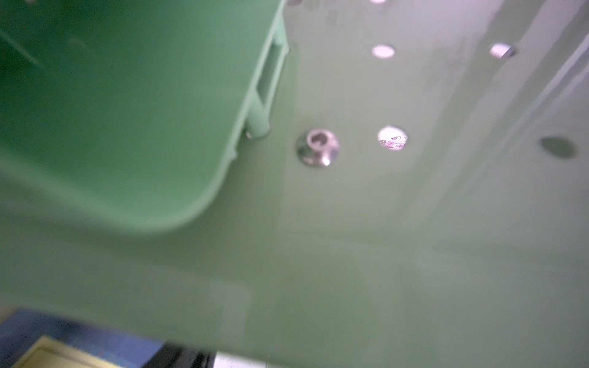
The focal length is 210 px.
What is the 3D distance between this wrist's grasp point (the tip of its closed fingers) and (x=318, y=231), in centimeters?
7.2

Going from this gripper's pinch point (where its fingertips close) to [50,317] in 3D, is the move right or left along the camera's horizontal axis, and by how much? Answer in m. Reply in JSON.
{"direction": "left", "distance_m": 0.073}

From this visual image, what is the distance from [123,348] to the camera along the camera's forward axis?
0.09 m

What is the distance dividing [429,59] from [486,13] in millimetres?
28

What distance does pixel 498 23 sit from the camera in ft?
0.20

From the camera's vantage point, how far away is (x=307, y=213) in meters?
0.04

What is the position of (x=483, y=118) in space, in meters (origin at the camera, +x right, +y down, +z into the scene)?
(0.043, -0.013, 0.046)

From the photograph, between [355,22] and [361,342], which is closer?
[361,342]

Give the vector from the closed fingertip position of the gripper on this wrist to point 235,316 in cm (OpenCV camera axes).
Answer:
(-0.8, -3.1, -6.2)

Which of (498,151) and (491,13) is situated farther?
(491,13)

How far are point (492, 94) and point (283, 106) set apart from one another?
5.0cm

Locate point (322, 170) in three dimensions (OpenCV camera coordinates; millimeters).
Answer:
(7, -2, 42)

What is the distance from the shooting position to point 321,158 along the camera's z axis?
4.3 centimetres

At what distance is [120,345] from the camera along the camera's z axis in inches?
3.45

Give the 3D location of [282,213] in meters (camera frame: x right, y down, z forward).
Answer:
(-0.001, 0.006, 0.039)

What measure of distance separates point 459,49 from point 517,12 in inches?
0.99

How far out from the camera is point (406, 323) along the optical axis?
3.0cm

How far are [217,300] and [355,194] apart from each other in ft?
0.10

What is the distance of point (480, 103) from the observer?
0.05m

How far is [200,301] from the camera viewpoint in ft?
0.11

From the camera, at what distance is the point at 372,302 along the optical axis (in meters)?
0.03

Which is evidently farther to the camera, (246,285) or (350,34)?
(350,34)

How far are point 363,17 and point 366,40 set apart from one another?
0.01 m
